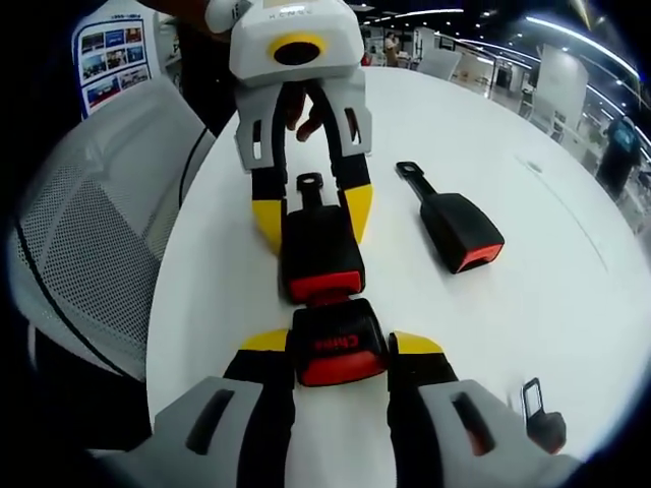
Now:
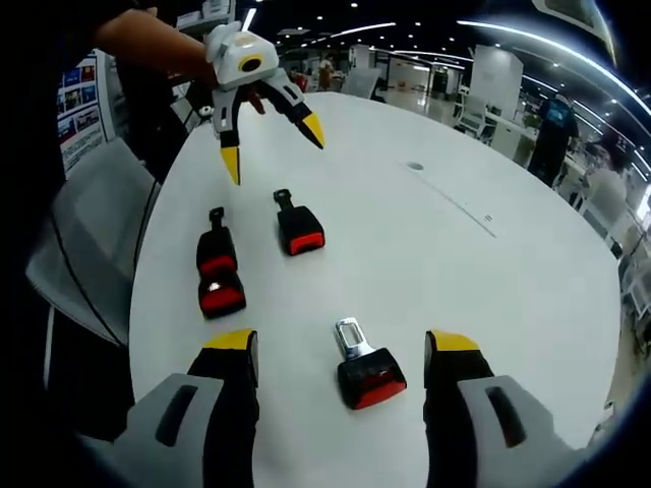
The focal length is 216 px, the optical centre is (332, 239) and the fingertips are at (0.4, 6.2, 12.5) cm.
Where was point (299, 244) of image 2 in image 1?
[474, 258]
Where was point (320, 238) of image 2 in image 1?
[495, 253]
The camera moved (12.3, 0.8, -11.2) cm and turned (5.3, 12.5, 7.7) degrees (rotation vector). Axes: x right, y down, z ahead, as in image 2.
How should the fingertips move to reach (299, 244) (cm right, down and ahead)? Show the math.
In image 1: (474, 258)
Lens distortion: too large to triangulate
Depth ≈ 27.5 cm
Right of the camera = (x - centre x) · depth / focal length = (299 - 332) · 27.5 / 216 = -4.2 cm
Down from the camera = (y - centre y) · depth / focal length = (244 - 239) · 27.5 / 216 = 0.6 cm
Offset = (right, down, depth) - fingertips = (-4.2, 0.6, 27.5) - (0.4, 6.2, 12.5) = (-4.6, -5.6, 15.0) cm
Is that point where the fingertips would close? no
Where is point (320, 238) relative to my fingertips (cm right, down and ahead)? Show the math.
In image 1: (495, 253)
Lens distortion: too large to triangulate
Depth ≈ 28.2 cm
Right of the camera = (x - centre x) · depth / focal length = (320 - 332) · 28.2 / 216 = -1.6 cm
Down from the camera = (y - centre y) · depth / focal length = (238 - 239) · 28.2 / 216 = -0.1 cm
Offset = (right, down, depth) - fingertips = (-1.6, -0.1, 28.2) - (0.4, 6.2, 12.5) = (-2.0, -6.3, 15.7) cm
Is that point where the fingertips would close? no
